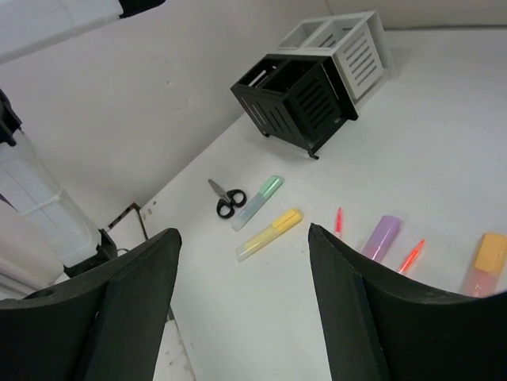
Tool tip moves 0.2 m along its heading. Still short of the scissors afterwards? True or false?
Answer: true
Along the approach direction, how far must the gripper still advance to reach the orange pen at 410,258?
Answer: 0.084 m
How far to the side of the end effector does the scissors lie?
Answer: left 0.045 m
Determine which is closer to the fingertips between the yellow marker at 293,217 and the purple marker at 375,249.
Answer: the purple marker
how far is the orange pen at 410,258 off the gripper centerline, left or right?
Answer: right 0.178 m
